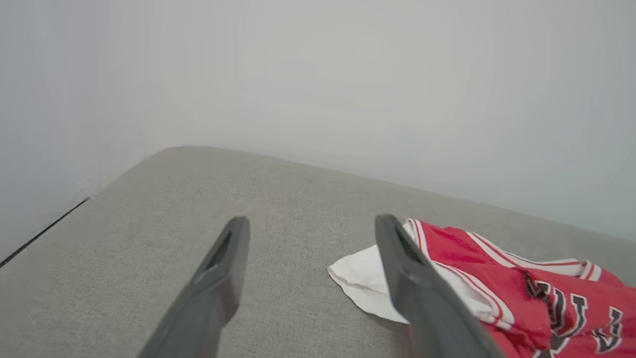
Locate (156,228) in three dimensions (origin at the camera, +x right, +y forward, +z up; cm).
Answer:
(-17.4, 33.4, -5.3)

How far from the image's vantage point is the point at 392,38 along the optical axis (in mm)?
517

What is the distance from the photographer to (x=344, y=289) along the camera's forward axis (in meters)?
0.290

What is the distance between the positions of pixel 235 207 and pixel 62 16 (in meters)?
0.498

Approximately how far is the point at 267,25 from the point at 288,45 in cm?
4.6

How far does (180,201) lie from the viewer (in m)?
0.373

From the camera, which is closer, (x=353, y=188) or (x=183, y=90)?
(x=353, y=188)

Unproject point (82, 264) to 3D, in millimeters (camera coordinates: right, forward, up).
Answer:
(-223, 290, -81)

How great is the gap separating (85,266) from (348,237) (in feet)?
0.850

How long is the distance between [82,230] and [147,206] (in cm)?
6.8

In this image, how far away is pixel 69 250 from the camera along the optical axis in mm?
302

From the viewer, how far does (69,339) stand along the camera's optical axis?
0.766ft

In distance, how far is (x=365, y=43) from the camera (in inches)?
20.73

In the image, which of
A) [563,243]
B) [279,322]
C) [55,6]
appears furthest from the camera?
[55,6]

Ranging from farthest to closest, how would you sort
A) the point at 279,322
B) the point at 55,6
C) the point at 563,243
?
the point at 55,6
the point at 563,243
the point at 279,322

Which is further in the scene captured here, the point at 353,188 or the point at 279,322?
the point at 353,188

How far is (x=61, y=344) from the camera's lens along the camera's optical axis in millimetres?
229

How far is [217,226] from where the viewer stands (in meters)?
0.343

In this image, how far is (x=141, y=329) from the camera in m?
0.245

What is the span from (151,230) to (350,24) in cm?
42.8

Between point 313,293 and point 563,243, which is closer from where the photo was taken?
point 313,293

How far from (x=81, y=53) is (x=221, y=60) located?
0.867ft

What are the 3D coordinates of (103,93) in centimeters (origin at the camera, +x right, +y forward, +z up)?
(-42.2, 60.0, 16.9)
